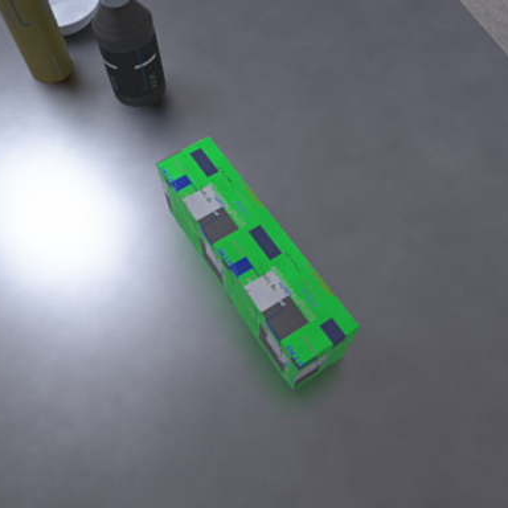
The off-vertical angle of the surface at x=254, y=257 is 90 deg.
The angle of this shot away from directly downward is 27 deg.
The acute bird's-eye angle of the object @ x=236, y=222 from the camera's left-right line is 57 deg.
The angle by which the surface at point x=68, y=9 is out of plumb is 90 deg.
